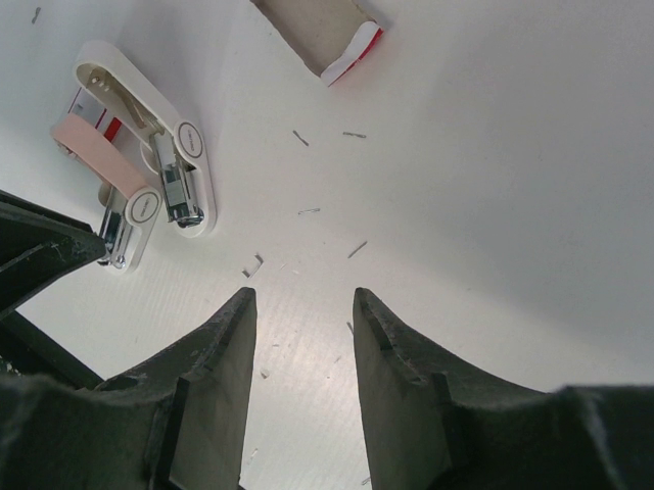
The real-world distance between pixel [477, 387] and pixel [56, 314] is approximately 12.8 in.
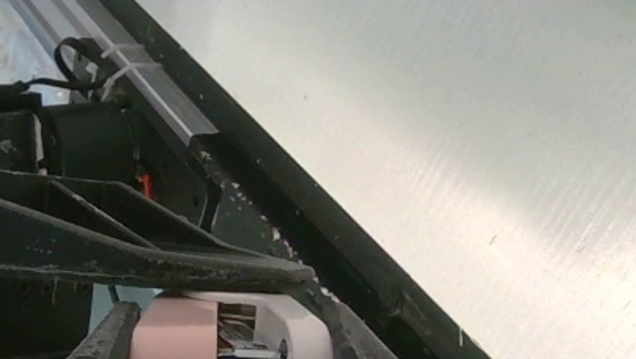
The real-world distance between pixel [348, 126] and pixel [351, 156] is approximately 0.5 in.
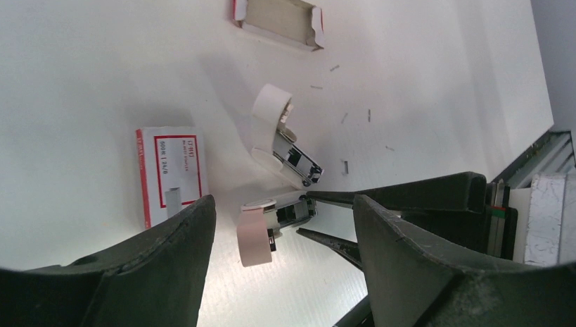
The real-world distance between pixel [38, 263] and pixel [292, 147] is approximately 6.5 in.
